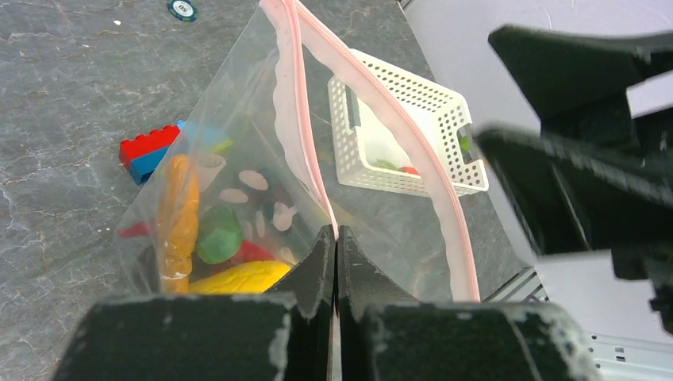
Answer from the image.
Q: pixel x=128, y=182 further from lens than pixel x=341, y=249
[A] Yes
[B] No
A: A
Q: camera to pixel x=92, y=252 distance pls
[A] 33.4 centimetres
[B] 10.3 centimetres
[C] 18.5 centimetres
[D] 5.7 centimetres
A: A
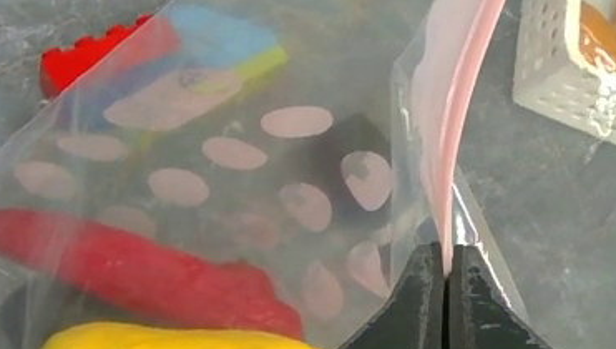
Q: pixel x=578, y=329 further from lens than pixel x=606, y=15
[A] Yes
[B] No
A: B
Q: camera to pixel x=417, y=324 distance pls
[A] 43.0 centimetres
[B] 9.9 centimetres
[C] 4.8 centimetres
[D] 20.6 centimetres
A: B
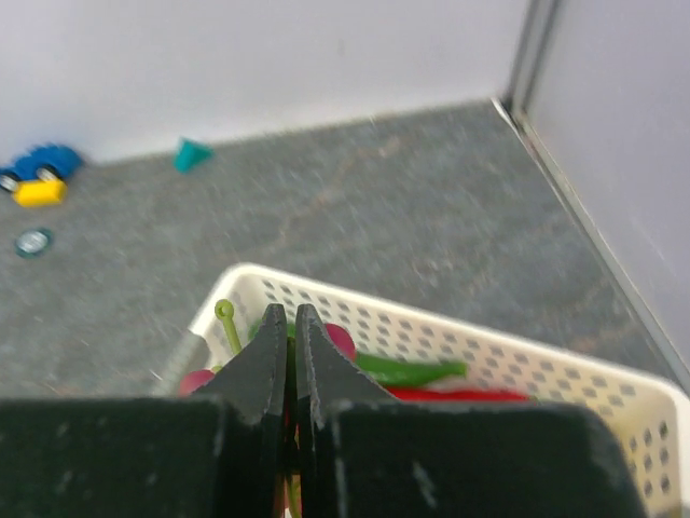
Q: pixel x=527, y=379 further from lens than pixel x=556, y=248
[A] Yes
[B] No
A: B
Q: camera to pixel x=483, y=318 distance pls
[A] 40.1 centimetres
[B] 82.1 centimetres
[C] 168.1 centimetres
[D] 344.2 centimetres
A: A
